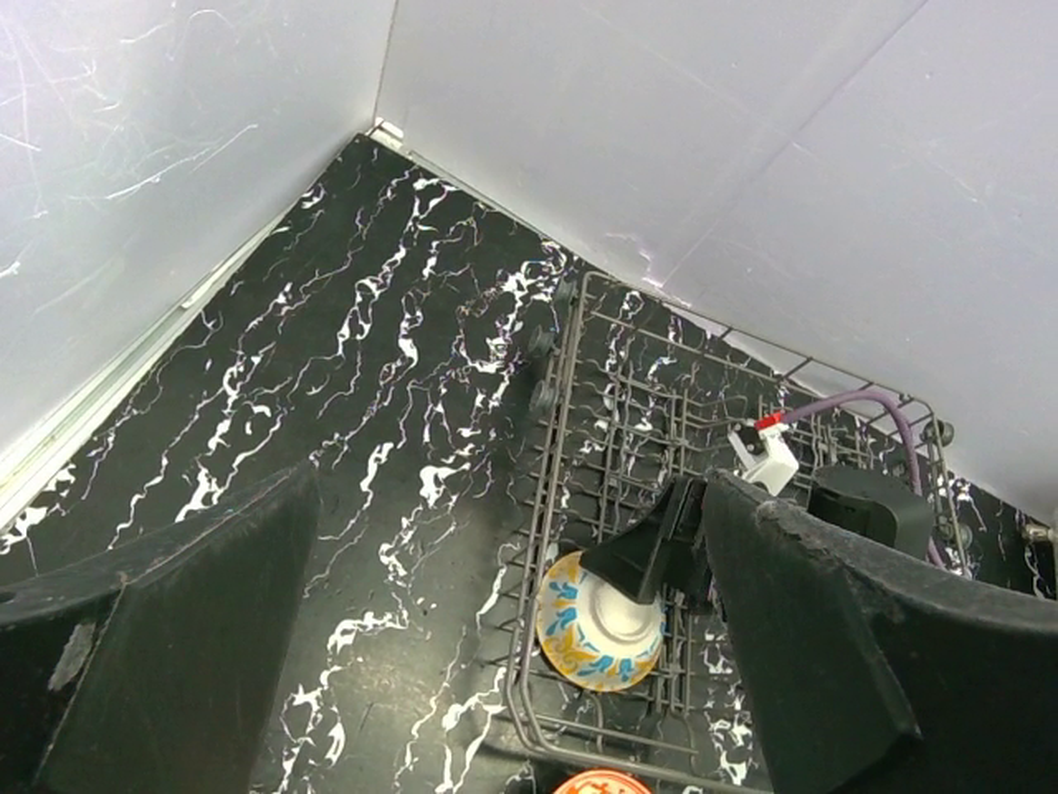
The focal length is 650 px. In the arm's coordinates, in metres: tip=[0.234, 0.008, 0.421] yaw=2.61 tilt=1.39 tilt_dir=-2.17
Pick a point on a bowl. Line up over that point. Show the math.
Bowl: at (600, 637)
Spot straight below the gripper: (323, 674)
Offset right in the picture: about 0.204 m
Offset up in the picture: about 0.030 m
Picture right, in the arm's axes = (cos(yaw), sin(yaw)) = (cos(2.61), sin(2.61)) = (-0.862, 0.507)
Picture up, in the arm's axes = (-sin(yaw), cos(yaw)) = (-0.507, -0.862)
Move = offset right * picture right + offset up * picture up = 0.204 * (-0.862, 0.507) + 0.030 * (-0.507, -0.862) = (-0.191, 0.078) m
New position = tip + move = (0.234, 0.008) + (-0.191, 0.078) = (0.043, 0.086) m
Distance to move = sqrt((-0.191)^2 + 0.078^2) = 0.206 m
Already lined up (within 0.02 m)? 0.206 >= 0.02, so no
